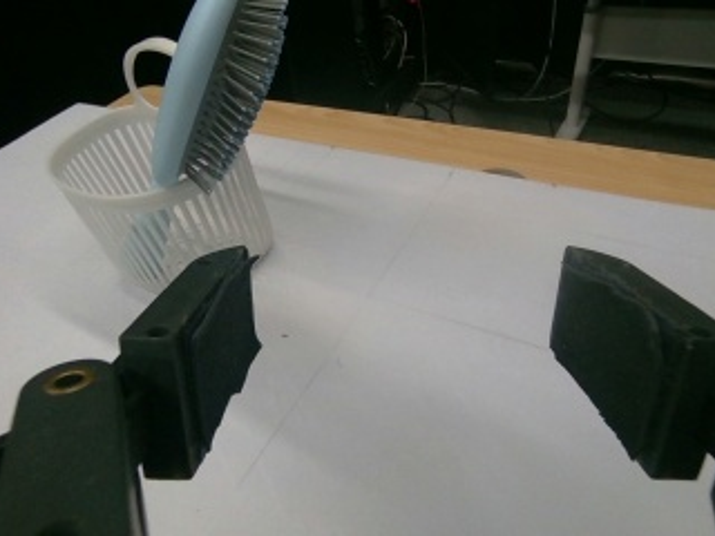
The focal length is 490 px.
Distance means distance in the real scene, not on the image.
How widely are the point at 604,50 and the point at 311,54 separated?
0.94 metres

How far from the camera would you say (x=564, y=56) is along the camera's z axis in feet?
5.14

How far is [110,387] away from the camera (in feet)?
0.21

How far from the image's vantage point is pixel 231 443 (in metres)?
0.26

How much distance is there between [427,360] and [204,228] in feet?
0.51

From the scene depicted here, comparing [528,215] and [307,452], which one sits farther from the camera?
[528,215]

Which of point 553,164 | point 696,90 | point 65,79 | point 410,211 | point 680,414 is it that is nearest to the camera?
point 680,414

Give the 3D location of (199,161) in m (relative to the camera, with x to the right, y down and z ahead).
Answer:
(-0.080, -0.054, 0.248)

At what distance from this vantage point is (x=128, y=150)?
37.1 centimetres

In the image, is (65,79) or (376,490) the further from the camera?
(65,79)

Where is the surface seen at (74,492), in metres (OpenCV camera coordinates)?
(-0.028, 0.023, 0.049)

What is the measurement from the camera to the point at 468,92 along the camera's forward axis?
188.2 centimetres

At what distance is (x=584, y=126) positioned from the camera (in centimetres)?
163.7

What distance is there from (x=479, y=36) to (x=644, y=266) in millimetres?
1639

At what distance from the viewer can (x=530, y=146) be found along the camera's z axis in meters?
0.44

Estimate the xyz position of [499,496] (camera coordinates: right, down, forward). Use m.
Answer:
(0.064, 0.103, 0.216)

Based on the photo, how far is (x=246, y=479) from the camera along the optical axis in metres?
0.24

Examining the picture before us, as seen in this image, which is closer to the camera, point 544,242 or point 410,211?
point 544,242

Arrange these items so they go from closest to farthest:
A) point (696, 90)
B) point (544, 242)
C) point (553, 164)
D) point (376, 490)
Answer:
point (376, 490), point (544, 242), point (553, 164), point (696, 90)

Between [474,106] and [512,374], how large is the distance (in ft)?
5.63

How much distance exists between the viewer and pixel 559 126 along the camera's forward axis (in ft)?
5.30

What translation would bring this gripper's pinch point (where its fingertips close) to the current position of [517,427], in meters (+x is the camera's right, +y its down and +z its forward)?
(0.068, 0.072, 0.124)

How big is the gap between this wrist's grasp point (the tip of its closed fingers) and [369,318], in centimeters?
19.0

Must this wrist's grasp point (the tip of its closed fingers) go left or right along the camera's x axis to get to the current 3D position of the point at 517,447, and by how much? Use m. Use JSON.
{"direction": "right", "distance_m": 0.065}

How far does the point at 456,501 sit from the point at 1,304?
1.156 feet

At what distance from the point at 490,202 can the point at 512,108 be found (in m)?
1.56

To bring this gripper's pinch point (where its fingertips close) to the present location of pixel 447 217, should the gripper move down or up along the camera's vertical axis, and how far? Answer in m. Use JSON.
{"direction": "up", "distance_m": 0.044}
